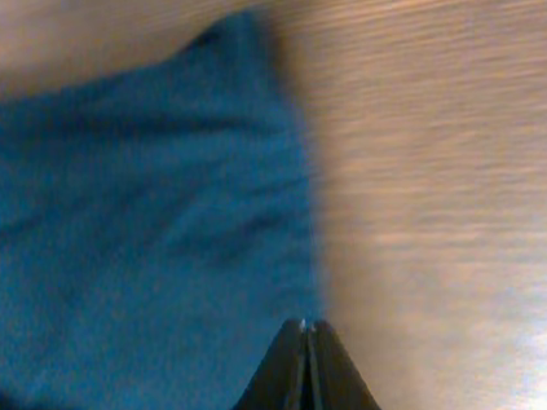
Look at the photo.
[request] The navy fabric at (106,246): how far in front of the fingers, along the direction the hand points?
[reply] 5.4 in.
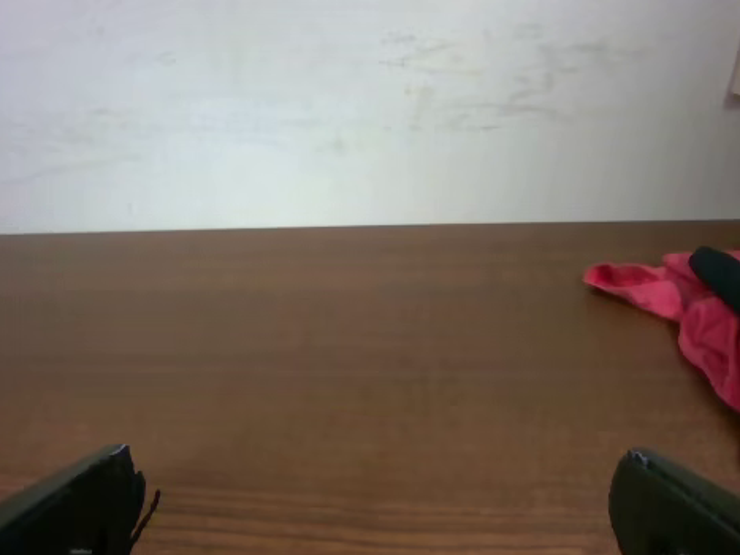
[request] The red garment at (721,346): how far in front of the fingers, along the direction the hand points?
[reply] 9.3 in.
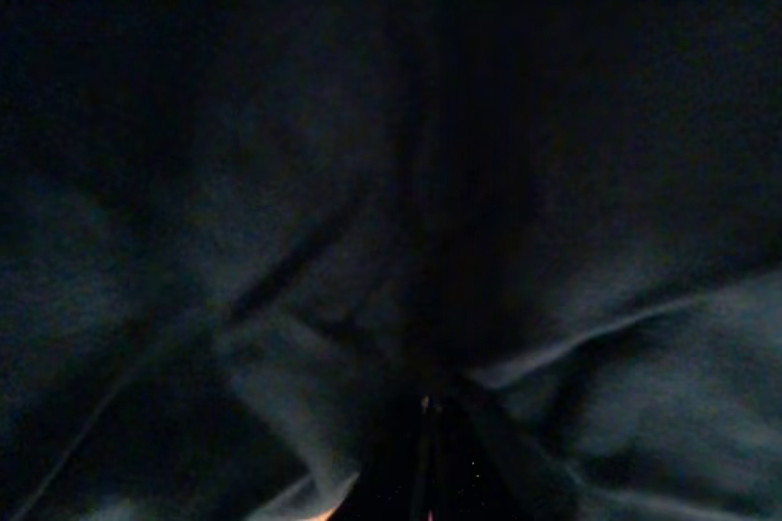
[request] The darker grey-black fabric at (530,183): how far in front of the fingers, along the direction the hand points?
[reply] 0.9 in.
